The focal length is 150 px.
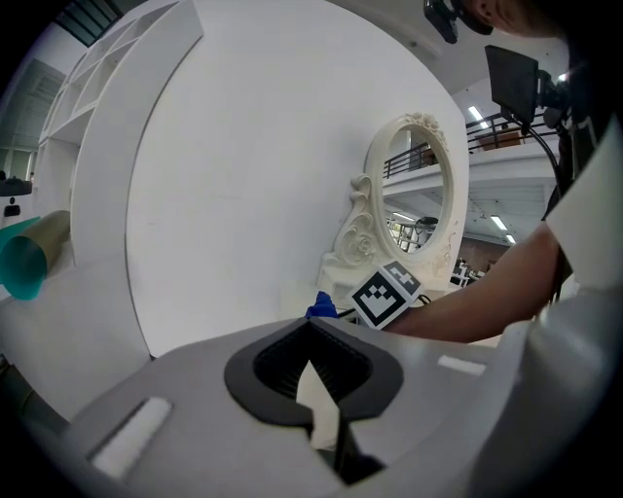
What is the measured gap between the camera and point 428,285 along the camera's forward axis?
48.0 cm

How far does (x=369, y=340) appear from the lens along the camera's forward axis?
0.070 meters

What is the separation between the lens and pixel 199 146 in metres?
0.373

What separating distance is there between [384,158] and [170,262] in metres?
0.855

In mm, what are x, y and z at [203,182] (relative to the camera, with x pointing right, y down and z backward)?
(-340, -209, -402)

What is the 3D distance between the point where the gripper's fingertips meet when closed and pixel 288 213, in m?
0.401

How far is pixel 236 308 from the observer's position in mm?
493

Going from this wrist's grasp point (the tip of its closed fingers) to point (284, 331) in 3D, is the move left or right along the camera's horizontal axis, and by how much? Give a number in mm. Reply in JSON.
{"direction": "left", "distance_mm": 22}

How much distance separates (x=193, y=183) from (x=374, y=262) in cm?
69.4

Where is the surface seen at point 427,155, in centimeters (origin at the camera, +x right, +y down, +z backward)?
(315.9, -238.8, -285.5)

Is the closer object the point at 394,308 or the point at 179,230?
the point at 394,308

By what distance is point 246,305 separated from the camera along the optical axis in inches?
19.63

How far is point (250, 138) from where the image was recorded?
0.401 m

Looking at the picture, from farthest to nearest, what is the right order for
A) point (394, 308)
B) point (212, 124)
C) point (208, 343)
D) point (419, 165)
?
point (419, 165) → point (212, 124) → point (394, 308) → point (208, 343)

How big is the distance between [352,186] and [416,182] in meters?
3.838

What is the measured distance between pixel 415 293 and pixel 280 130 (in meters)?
0.557

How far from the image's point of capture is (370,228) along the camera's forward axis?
1.593 feet

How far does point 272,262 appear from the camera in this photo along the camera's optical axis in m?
0.489

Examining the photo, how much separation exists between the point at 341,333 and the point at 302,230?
423mm

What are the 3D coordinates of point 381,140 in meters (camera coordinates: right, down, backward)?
(0.265, -0.381, -0.431)

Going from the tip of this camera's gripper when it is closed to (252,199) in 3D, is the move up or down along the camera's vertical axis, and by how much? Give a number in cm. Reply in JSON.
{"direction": "up", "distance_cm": 20.1}

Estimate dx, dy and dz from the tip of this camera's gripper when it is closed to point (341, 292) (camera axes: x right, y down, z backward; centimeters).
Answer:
(8.4, 7.5, -27.7)

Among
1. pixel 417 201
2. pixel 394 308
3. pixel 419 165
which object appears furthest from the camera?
pixel 417 201

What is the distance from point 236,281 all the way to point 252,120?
1.835ft

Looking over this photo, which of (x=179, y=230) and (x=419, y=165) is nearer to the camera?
(x=179, y=230)

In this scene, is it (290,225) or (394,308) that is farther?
(290,225)

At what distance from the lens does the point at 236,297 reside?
19.15 inches
